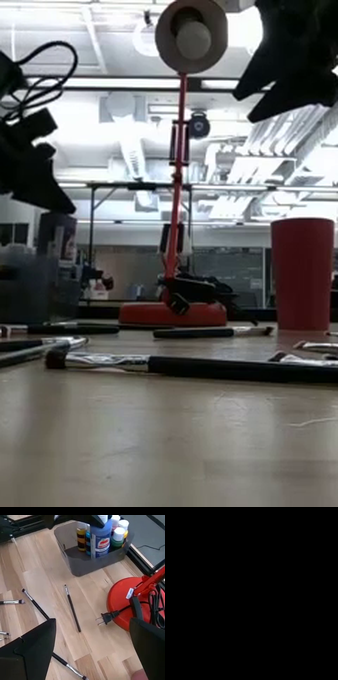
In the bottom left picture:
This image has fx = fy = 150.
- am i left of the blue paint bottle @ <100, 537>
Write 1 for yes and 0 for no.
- 1
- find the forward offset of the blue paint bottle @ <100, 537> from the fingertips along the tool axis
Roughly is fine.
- 29 cm.
